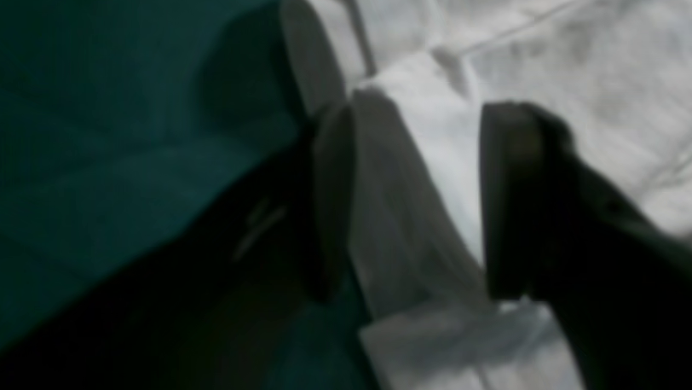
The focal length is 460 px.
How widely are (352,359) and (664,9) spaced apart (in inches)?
8.57

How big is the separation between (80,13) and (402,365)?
147mm

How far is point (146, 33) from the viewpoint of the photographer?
0.497 ft

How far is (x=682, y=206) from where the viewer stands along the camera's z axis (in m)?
0.189

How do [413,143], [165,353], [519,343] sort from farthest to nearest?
[519,343] > [413,143] > [165,353]

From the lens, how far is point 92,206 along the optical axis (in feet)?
0.481

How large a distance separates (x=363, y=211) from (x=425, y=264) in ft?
0.091

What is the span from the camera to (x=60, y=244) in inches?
5.69

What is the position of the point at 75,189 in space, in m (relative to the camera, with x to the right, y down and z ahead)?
(-0.074, -0.002, 0.146)

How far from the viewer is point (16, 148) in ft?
0.469

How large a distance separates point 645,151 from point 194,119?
0.185 metres

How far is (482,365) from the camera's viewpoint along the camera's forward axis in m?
0.168

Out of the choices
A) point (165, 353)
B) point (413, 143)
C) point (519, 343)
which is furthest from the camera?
point (519, 343)

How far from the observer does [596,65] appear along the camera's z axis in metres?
0.191

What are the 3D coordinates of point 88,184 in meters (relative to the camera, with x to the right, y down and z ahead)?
(-0.071, -0.003, 0.147)

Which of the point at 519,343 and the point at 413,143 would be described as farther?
the point at 519,343

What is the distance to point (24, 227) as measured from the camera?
5.62 inches

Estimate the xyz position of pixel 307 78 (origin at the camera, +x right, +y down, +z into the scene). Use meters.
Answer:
(-0.012, -0.039, 0.161)

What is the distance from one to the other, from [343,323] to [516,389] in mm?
73

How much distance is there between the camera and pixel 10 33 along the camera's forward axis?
0.143 m

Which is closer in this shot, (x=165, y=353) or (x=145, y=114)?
(x=165, y=353)

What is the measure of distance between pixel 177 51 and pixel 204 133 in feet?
0.087
